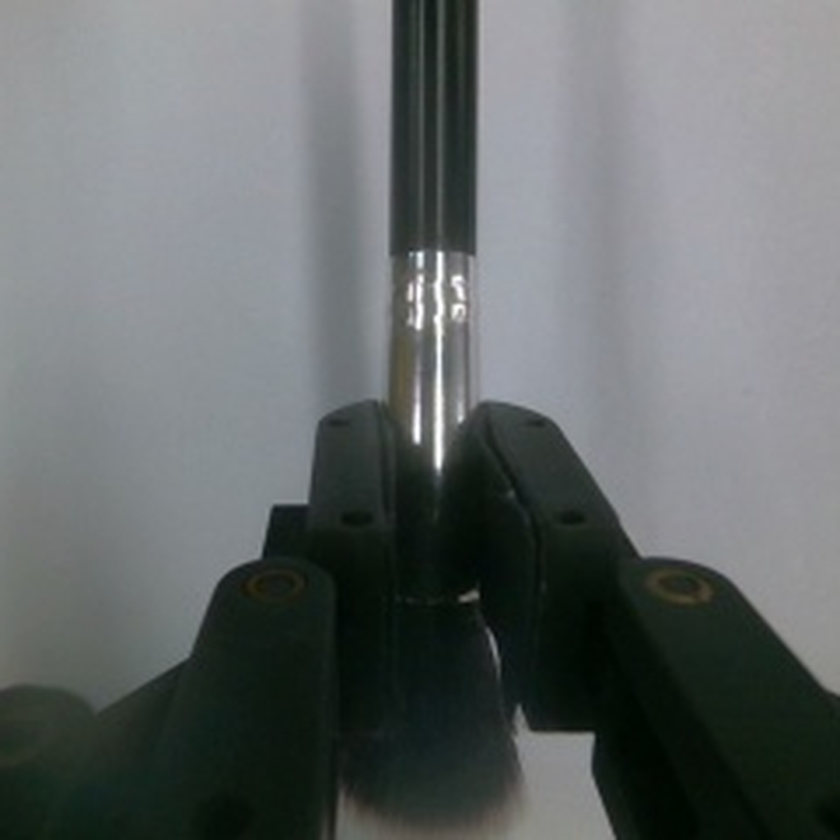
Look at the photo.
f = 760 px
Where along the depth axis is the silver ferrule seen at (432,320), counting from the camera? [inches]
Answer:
approximately 3.4 inches
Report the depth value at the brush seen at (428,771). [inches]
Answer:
approximately 3.2 inches
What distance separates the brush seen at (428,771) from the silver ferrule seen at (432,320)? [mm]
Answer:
approximately 49 millimetres
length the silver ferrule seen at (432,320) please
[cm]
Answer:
approximately 2.4 centimetres
